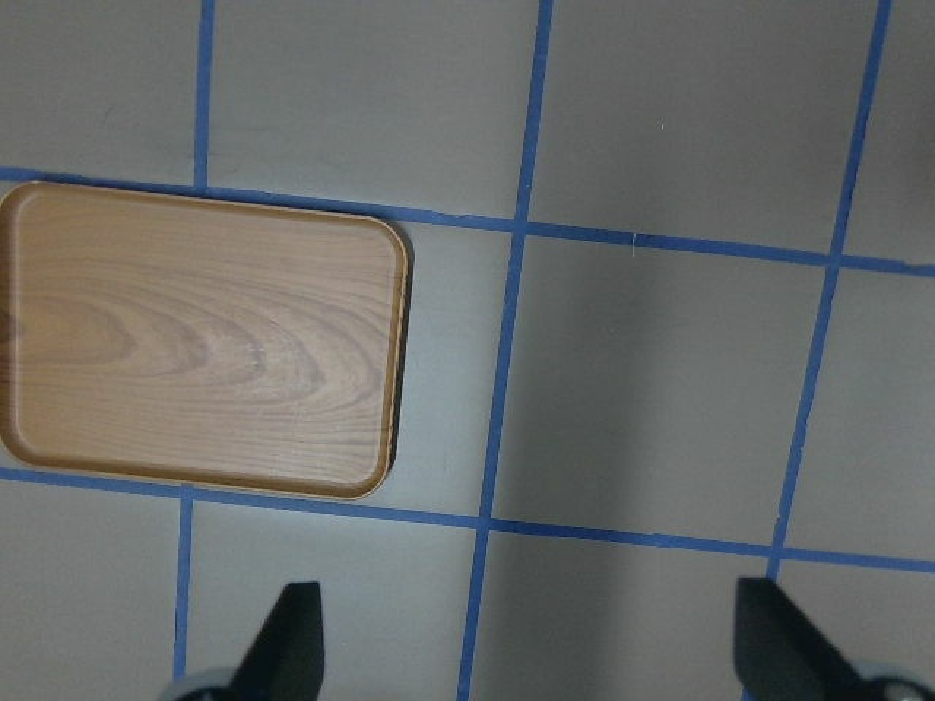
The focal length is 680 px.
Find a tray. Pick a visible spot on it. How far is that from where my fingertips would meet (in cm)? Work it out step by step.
Where the fingertips would meet: at (523, 595), depth: about 16.0 cm
Tray: at (190, 339), depth: about 52.5 cm
Ahead = object depth - fingertip depth = 52.5 - 16.0 = 36.5 cm
Right of the fingertips: about -23.2 cm
Down from the fingertips: about -6.6 cm
Total distance = sqrt(ahead^2 + right^2 + down^2) = sqrt(36.5^2 + (-23.2)^2 + (-6.6)^2) = 43.7 cm
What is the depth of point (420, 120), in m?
0.50
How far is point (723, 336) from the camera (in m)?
0.53
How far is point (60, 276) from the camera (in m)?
0.52
